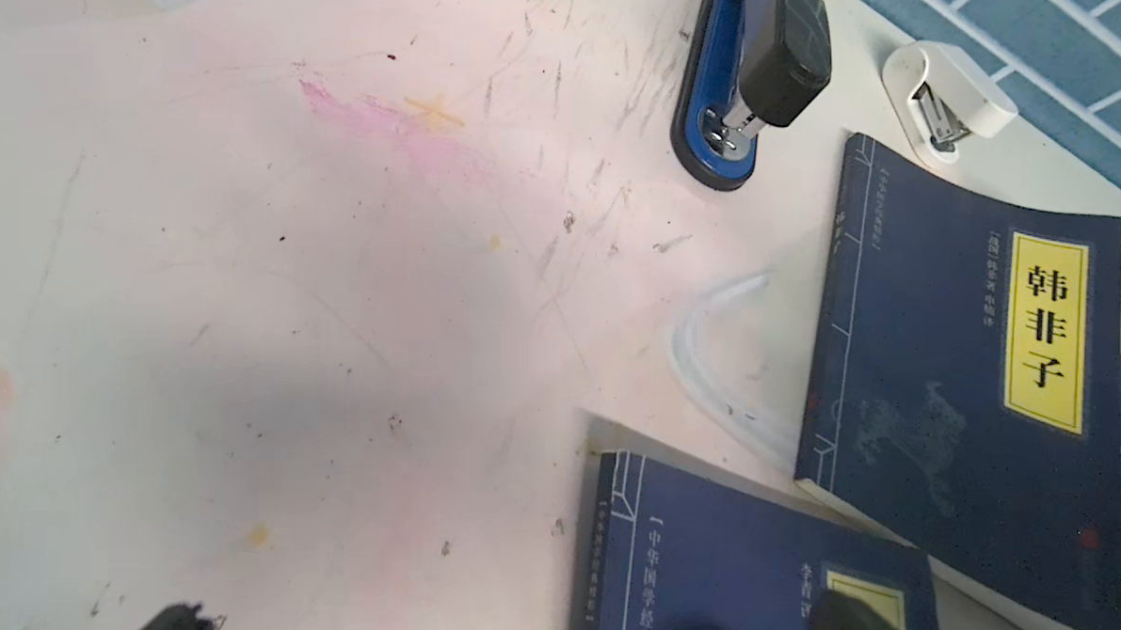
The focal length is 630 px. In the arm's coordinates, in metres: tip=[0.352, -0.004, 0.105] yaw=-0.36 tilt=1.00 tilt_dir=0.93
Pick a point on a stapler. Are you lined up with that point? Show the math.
Stapler: at (947, 100)
Going straight down, the gripper lands at: (376, 603)
Offset right in the image ≈ 0.275 m
Offset up in the image ≈ 0.219 m
Image right, in the arm's axes = (cos(yaw), sin(yaw)) = (cos(-0.36), sin(-0.36)) = (0.936, -0.352)
Image up, in the arm's axes = (-sin(yaw), cos(yaw)) = (0.352, 0.936)
Move = offset right · image right + offset up · image up = 0.275 · (0.936, -0.352) + 0.219 · (0.352, 0.936) = (0.334, 0.108) m
Goal = tip + move = (0.352, -0.004) + (0.334, 0.108) = (0.686, 0.104) m
Length of the move = √(0.334² + 0.108²) = 0.351 m
Lined up (within 0.02 m)? 0.351 ≥ 0.02, so no
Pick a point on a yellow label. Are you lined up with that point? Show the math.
Yellow label: at (1048, 303)
Going straight down, the gripper lands at: (376, 603)
Offset right in the image ≈ 0.288 m
Offset up in the image ≈ 0.112 m
Image right, in the arm's axes = (cos(yaw), sin(yaw)) = (cos(-0.36), sin(-0.36)) = (0.936, -0.352)
Image up, in the arm's axes = (-sin(yaw), cos(yaw)) = (0.352, 0.936)
Move = offset right · image right + offset up · image up = 0.288 · (0.936, -0.352) + 0.112 · (0.352, 0.936) = (0.309, 0.003) m
Goal = tip + move = (0.352, -0.004) + (0.309, 0.003) = (0.661, -0.001) m
Length of the move = √(0.309² + 0.003²) = 0.309 m
Lined up (within 0.02 m)? 0.309 ≥ 0.02, so no
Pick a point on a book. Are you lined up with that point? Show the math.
Book: at (959, 429)
Going straight down, the gripper lands at: (376, 603)
Offset right in the image ≈ 0.230 m
Offset up in the image ≈ 0.058 m
Image right, in the arm's axes = (cos(yaw), sin(yaw)) = (cos(-0.36), sin(-0.36)) = (0.936, -0.352)
Image up, in the arm's axes = (-sin(yaw), cos(yaw)) = (0.352, 0.936)
Move = offset right · image right + offset up · image up = 0.230 · (0.936, -0.352) + 0.058 · (0.352, 0.936) = (0.236, -0.027) m
Goal = tip + move = (0.352, -0.004) + (0.236, -0.027) = (0.588, -0.031) m
Length of the move = √(0.236² + (-0.027)²) = 0.238 m
Lined up (within 0.02 m)? 0.238 ≥ 0.02, so no
